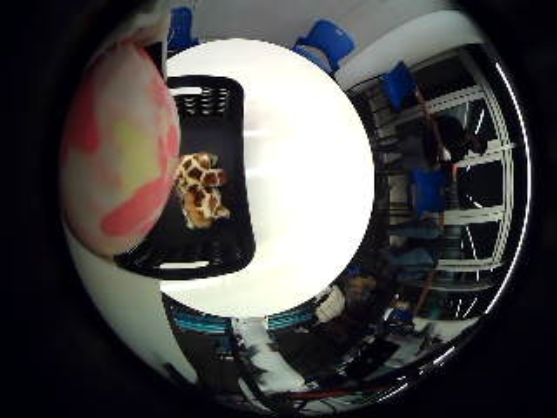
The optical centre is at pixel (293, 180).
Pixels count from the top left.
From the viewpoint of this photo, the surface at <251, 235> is 0.193 m away.
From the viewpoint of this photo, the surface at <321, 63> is 1.030 m away.
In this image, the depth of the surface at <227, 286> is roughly 0.253 m.
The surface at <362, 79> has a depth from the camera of 1.489 m.
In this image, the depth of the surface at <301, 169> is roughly 0.412 m.
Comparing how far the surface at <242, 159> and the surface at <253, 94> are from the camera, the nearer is the surface at <242, 159>.
